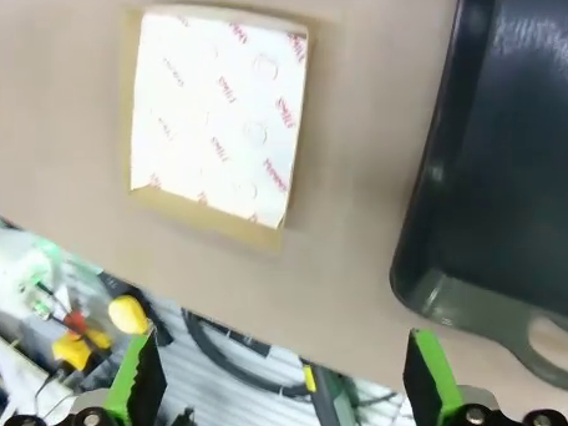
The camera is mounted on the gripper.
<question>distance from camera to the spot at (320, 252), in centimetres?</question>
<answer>31.8 centimetres, roughly.</answer>
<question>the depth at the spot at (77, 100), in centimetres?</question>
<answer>Around 35.1 centimetres.</answer>
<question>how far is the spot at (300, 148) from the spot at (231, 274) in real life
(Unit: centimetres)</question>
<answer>Looks like 12.8 centimetres.</answer>
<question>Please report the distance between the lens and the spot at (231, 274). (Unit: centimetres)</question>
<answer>Somewhere near 36.3 centimetres.</answer>
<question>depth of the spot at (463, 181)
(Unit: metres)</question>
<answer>Roughly 0.250 metres.</answer>
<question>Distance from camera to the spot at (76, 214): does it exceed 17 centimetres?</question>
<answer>Yes.</answer>
